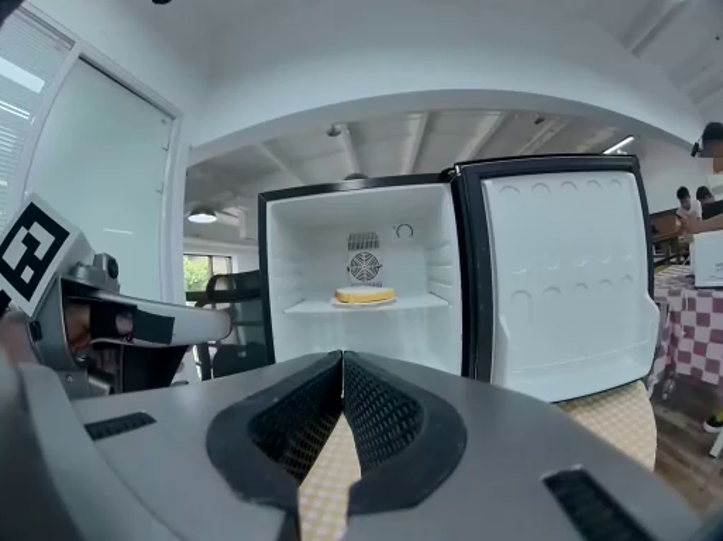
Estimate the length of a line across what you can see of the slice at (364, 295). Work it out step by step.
True size ≈ 13.5 cm
Endpoints: (334, 295), (395, 295)
Size in the image = 395 − 334 = 61 px
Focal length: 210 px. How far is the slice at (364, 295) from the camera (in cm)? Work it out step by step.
Distance from the camera = focal length × true size ÷ size in the image = 210 × 13.5 ÷ 61 = 46.5 cm
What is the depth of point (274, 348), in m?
0.409
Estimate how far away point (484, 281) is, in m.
0.310
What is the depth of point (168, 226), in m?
1.193
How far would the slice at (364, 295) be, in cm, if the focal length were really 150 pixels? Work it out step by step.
Distance from the camera = focal length × true size ÷ size in the image = 150 × 13.5 ÷ 61 = 33.2 cm
